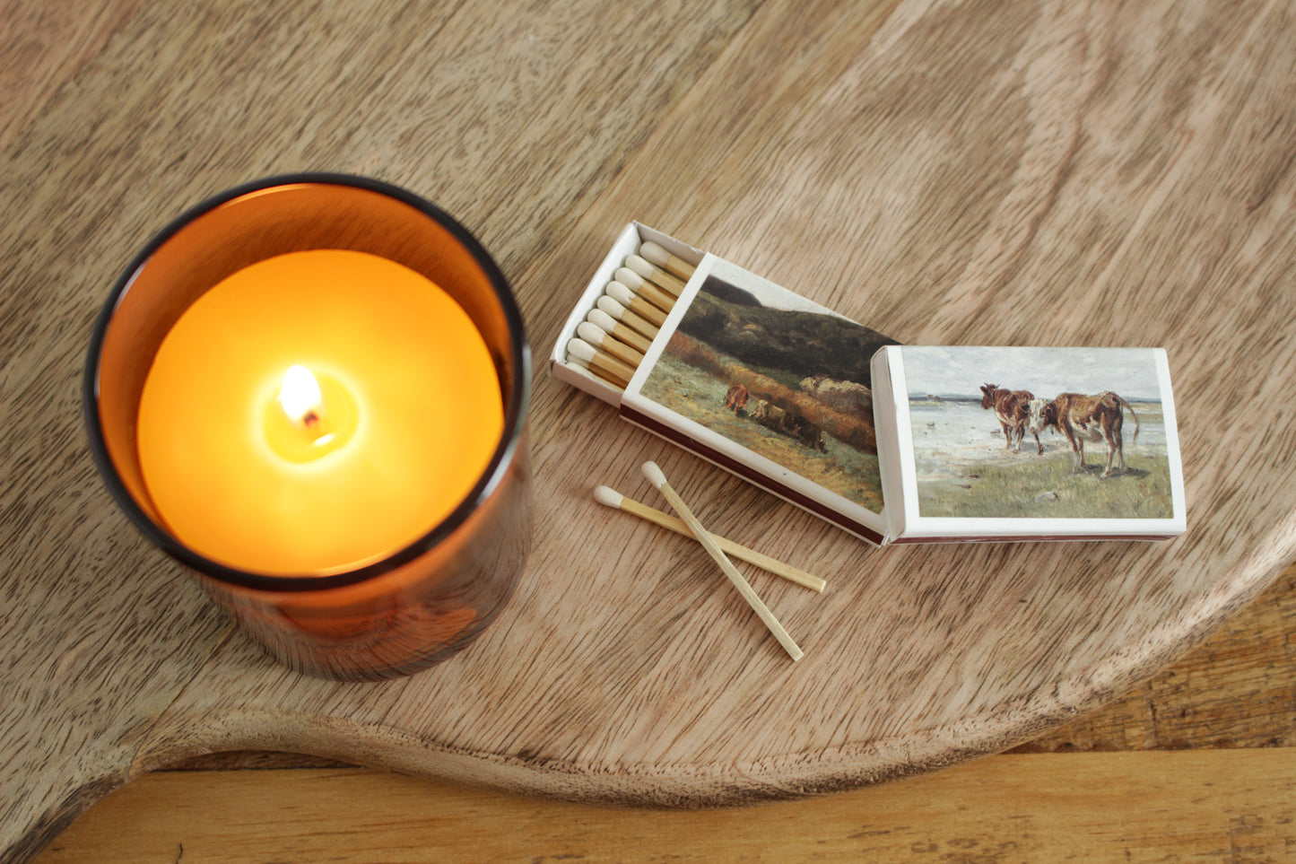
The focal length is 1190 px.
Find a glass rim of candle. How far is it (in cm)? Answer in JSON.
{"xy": [393, 557], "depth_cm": 16.2}
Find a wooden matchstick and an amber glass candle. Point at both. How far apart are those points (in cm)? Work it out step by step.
Wooden matchstick: pixel (721, 541), depth ≈ 23.9 cm
Amber glass candle: pixel (323, 421), depth ≈ 19.7 cm
Difference in the image plane ≈ 7.3 cm
Depth difference = 23.9 − 19.7 = 4.2 cm
Total distance = √(difference in the image plane² + depth difference²) = √(7.3² + 4.2²) = 8.4 cm
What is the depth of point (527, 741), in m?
0.229
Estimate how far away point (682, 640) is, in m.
0.236
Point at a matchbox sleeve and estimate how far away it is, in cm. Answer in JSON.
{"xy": [1025, 444], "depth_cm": 22.9}
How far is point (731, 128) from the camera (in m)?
0.266
